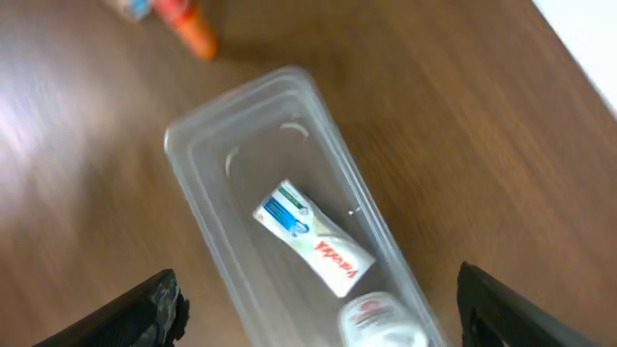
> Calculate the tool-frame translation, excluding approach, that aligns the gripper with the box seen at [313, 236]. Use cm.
Right by 0.7cm and down by 11.1cm.
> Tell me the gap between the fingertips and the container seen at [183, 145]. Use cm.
Around 29.8cm.
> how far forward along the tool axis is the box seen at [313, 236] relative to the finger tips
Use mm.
Around 178mm.
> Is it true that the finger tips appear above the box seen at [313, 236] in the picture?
No.
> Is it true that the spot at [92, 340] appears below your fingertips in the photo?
Yes.
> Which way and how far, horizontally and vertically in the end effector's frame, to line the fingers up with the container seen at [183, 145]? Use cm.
Left by 13.9cm and down by 4.6cm.
